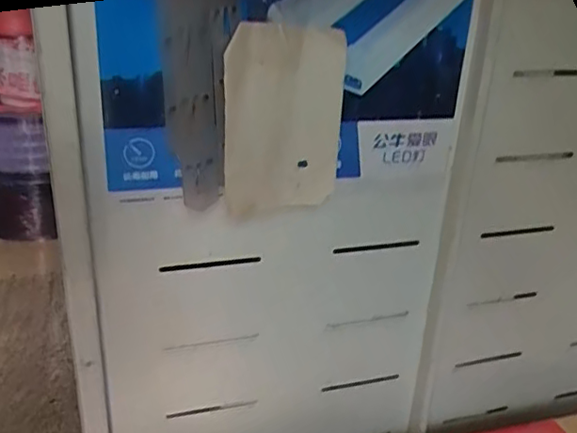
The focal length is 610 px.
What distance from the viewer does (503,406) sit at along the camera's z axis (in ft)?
2.328

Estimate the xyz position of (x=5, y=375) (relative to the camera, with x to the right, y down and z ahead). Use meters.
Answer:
(-0.589, 0.329, 1.260)

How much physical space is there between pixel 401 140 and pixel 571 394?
43.3cm

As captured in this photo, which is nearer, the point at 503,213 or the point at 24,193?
the point at 503,213

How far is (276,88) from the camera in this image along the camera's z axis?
46.8 centimetres

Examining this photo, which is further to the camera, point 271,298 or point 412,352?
point 412,352

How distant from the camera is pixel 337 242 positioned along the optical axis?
0.548m

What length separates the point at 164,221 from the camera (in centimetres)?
47.5

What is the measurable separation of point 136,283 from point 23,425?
77.2cm

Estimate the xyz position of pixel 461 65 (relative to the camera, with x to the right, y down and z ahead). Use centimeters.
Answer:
(14.7, -12.8, 51.4)

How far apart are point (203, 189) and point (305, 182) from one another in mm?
86

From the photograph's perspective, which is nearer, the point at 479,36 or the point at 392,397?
the point at 479,36

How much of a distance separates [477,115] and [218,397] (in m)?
0.352

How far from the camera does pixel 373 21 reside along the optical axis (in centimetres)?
47.9

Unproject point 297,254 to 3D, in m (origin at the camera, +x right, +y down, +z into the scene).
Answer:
(0.008, 0.034, 0.540)

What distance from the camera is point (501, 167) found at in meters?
0.563

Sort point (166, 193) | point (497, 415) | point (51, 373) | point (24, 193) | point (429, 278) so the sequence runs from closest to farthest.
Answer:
point (166, 193) < point (429, 278) < point (497, 415) < point (51, 373) < point (24, 193)

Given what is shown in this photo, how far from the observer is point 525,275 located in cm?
63.7

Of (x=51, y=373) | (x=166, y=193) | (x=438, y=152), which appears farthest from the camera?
(x=51, y=373)

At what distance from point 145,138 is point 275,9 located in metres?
0.137

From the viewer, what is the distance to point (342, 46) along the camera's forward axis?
1.541 ft

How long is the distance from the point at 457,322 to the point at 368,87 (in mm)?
277

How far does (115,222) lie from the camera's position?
47.2 cm
